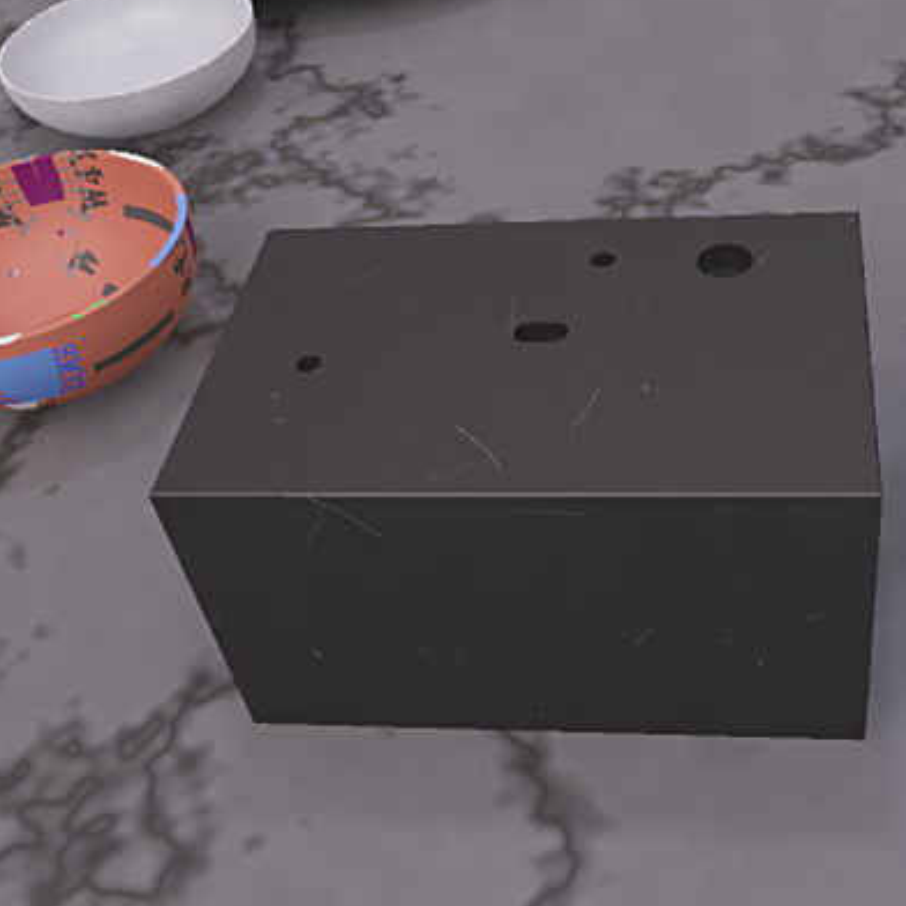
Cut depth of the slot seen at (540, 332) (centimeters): 0.4
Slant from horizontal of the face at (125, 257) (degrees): 44
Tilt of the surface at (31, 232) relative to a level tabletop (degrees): 62
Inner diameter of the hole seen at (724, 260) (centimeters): 1.1
